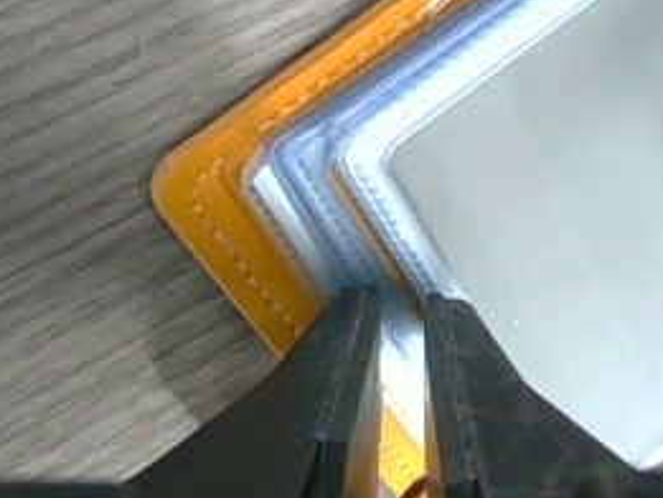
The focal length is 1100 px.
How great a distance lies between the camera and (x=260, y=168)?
132 millimetres

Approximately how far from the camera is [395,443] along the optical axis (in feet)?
0.523

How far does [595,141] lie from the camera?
14.5 cm

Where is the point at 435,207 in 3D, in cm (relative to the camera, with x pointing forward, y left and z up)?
(13.9, -1.3, 0.5)

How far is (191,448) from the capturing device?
9.4 centimetres

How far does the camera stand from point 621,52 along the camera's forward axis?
13.9 centimetres

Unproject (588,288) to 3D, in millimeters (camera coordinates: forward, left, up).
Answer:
(158, -37, -6)

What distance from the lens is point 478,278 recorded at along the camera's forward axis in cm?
14.8

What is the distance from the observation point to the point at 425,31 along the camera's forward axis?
13.5 centimetres

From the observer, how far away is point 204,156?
0.131 metres

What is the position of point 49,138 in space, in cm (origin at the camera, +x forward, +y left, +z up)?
(12.5, 3.1, 1.3)

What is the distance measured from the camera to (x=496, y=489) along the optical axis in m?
0.081

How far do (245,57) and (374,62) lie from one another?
0.053ft

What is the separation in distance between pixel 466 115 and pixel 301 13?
2.4 cm

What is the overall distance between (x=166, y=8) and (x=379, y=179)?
1.28 inches
